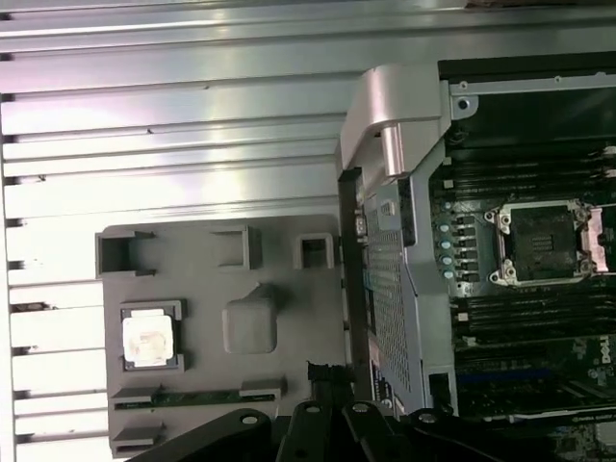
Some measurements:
* **distance camera to the spot at (607, 101):** 23.2cm
* **distance camera to the spot at (357, 249):** 34.1cm
* **distance camera to the spot at (112, 64):** 36.2cm
* **distance camera to the spot at (63, 289):** 35.2cm
* **distance camera to the spot at (168, 285):** 34.8cm
* **distance camera to the spot at (355, 283):** 34.1cm
* **distance the spot at (63, 289) to the spot at (357, 249):** 27.5cm
* **Euclidean distance the spot at (355, 283) to the spot at (612, 226):** 24.4cm
